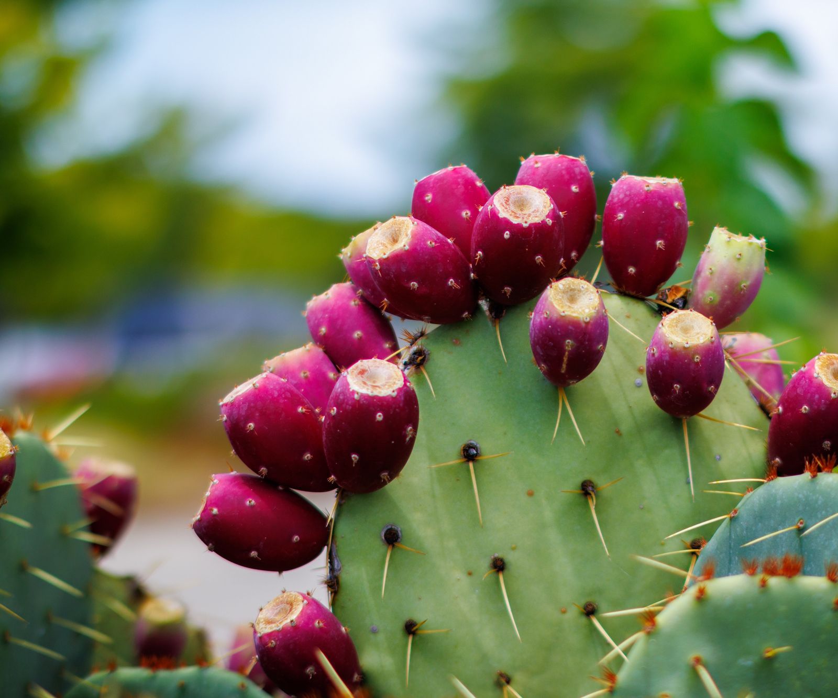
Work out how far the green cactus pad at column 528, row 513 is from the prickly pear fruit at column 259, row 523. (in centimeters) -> I get 13.6cm.
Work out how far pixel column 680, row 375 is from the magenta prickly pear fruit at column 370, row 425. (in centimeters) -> I get 15.3cm.
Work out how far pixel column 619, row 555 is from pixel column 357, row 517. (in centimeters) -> I get 13.3cm.
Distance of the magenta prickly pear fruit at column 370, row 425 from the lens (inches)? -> 23.0in, roughly.
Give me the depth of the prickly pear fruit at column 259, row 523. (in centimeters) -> Somewhere near 62.4cm.
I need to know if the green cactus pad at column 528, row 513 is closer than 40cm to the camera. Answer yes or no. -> No.
